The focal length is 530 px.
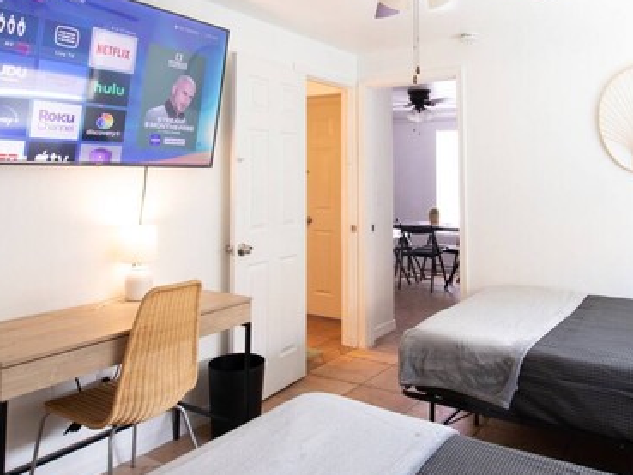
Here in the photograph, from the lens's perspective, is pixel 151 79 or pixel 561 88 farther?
pixel 561 88

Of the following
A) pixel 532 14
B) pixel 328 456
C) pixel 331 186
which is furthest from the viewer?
pixel 331 186

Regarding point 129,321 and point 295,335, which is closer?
point 129,321

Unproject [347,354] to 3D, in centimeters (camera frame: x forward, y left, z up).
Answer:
(430, -26, -93)

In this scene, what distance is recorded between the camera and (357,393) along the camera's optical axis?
11.4 ft

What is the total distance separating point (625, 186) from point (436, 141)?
5.07 m

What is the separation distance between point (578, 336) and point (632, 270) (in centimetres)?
120

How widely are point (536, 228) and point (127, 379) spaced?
9.19 feet

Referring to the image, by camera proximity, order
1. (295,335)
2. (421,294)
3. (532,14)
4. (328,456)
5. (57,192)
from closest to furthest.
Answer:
(328,456), (57,192), (532,14), (295,335), (421,294)

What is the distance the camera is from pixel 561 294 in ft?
10.8

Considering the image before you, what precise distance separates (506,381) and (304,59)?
2634mm

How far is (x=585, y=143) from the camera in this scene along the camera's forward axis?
3443mm

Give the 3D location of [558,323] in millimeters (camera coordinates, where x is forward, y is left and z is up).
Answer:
(2693, -1268, -446)

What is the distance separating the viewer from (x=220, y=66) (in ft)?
9.55

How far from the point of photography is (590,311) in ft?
9.63

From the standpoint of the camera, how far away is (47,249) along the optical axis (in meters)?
2.50

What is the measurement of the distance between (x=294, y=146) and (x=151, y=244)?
1.37 meters

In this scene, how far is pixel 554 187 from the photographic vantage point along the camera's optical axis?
141 inches

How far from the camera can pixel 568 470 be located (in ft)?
4.66

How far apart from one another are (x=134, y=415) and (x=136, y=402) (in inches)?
2.3

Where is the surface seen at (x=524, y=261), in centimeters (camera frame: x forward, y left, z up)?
(373, -151, -17)

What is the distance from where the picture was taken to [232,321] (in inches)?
107

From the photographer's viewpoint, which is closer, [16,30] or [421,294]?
[16,30]
